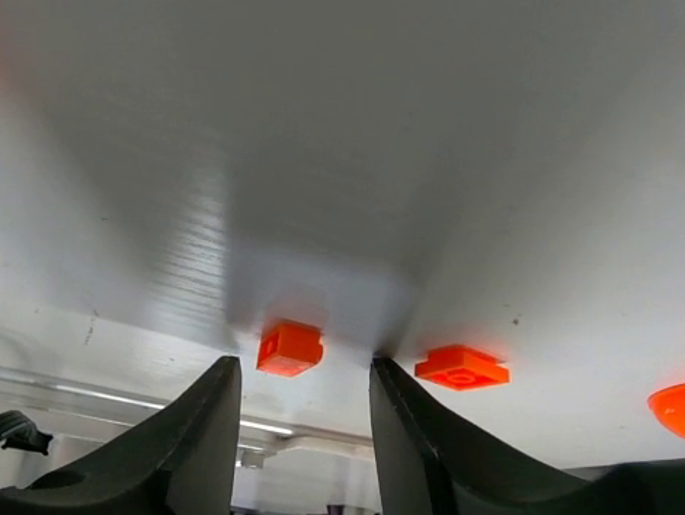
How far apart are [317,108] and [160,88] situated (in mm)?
18

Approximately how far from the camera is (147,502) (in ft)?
0.199

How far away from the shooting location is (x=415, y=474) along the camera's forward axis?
81 mm

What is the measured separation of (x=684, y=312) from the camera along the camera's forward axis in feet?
0.334

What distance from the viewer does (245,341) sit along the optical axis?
143mm

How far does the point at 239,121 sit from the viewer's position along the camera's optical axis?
0.220ft

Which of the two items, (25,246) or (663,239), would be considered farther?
(25,246)

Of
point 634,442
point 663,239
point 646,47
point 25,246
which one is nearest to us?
point 646,47

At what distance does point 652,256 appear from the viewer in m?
0.086

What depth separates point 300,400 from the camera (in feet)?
0.643

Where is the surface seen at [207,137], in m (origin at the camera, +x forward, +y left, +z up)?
(0.070, 0.017, 0.015)

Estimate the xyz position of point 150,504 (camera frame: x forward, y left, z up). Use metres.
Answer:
(0.061, 0.021, -0.027)

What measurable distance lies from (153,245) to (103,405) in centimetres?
14.4

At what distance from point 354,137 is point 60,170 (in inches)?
1.70

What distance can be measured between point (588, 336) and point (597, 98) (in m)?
0.071

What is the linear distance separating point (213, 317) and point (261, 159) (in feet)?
0.212

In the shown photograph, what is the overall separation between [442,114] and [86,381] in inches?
7.55

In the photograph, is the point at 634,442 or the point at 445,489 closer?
the point at 445,489

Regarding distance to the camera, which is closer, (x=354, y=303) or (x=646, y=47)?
(x=646, y=47)

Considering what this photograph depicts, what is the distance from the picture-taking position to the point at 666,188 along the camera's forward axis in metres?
0.071

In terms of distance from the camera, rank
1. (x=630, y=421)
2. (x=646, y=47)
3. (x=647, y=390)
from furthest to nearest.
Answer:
(x=630, y=421) → (x=647, y=390) → (x=646, y=47)

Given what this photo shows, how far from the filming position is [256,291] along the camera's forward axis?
0.113m

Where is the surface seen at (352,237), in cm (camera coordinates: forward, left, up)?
(9.0, -0.1, 0.3)
